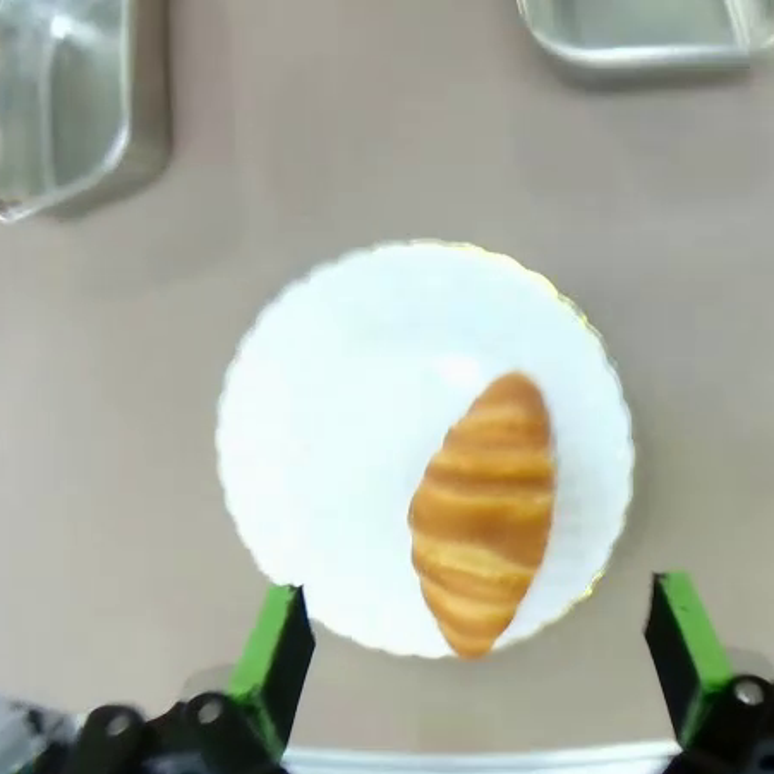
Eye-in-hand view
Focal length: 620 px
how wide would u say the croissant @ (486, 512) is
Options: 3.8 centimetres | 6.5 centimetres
6.5 centimetres
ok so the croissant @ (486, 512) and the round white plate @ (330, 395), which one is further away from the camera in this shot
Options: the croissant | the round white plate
the round white plate
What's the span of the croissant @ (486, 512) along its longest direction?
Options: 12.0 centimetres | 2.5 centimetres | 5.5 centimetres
12.0 centimetres
